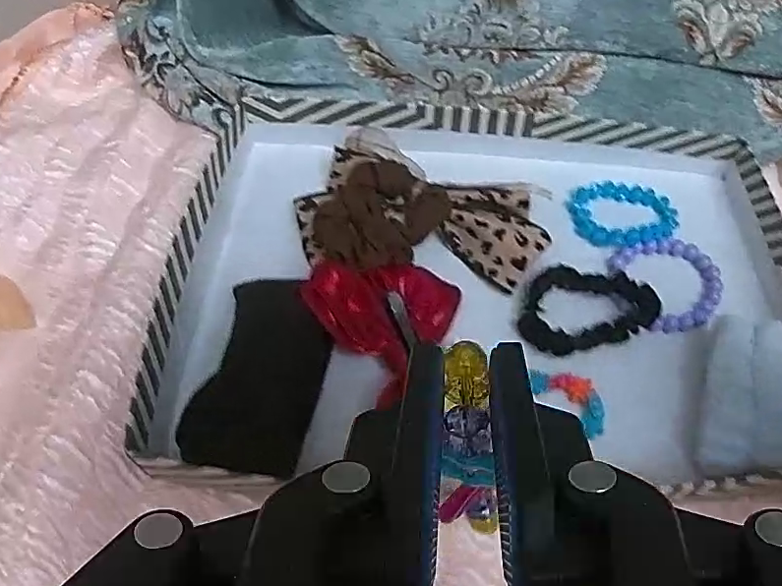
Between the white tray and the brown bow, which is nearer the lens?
brown bow
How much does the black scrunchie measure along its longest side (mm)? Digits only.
66
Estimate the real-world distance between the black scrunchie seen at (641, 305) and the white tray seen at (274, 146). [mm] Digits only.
237
